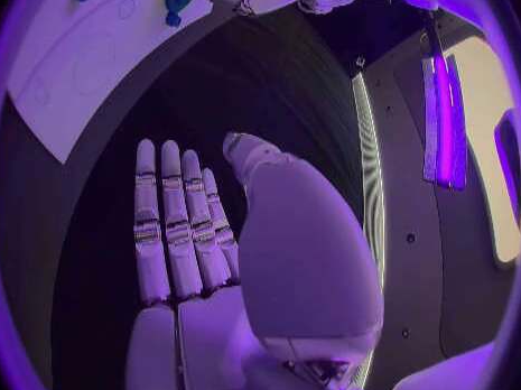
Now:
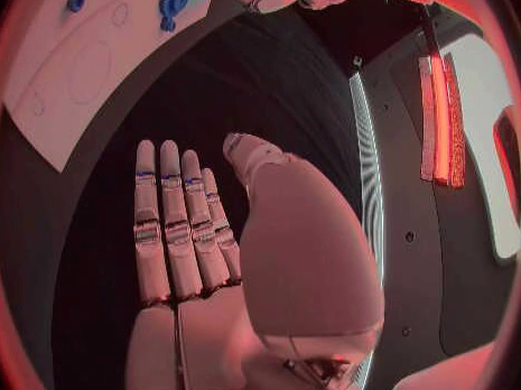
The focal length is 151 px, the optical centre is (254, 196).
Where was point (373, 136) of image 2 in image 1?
[375, 137]
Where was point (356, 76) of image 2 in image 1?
[359, 77]
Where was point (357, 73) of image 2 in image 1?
[360, 73]
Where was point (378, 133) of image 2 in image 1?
[380, 134]
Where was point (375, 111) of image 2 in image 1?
[378, 112]
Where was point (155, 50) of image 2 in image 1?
[159, 47]
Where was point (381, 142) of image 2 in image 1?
[383, 143]
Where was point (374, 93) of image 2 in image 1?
[377, 94]
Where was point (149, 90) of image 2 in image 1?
[153, 86]
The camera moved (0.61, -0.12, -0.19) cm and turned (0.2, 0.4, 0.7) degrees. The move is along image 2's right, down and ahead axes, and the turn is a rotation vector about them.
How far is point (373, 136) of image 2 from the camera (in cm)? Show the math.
Match in image 1: (375, 137)
Lens distortion: too large to triangulate
Estimated depth ≈ 175.9 cm
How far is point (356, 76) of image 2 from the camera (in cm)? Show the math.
Match in image 1: (359, 77)
Lens distortion: too large to triangulate
Estimated depth ≈ 233.0 cm
